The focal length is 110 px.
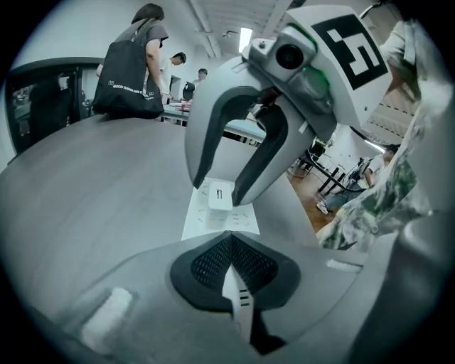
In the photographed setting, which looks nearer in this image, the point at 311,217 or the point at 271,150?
the point at 271,150

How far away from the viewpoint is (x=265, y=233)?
140 mm

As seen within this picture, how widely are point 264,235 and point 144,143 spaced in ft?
1.077

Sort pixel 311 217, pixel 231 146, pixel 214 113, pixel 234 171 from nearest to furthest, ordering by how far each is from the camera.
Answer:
pixel 214 113, pixel 234 171, pixel 231 146, pixel 311 217

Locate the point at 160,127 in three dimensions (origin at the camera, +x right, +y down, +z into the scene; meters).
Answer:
(-0.269, -0.213, 0.358)

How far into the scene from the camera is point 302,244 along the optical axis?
13.9cm

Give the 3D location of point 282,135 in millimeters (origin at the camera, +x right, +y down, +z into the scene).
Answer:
(56, -47, 101)

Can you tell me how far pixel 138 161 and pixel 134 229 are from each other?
0.141 meters

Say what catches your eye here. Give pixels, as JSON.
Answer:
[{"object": "small white charger", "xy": [219, 197]}]

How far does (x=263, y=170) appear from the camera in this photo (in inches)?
4.27

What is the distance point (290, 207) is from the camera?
202mm

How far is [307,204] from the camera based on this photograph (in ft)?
5.161

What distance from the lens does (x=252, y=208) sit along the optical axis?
0.171 m

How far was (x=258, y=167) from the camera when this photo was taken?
0.110 meters

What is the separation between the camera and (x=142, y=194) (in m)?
0.125

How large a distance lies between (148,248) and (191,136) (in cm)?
11.9

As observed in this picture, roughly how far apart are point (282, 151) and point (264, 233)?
112 millimetres

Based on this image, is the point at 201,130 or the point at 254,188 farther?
the point at 254,188
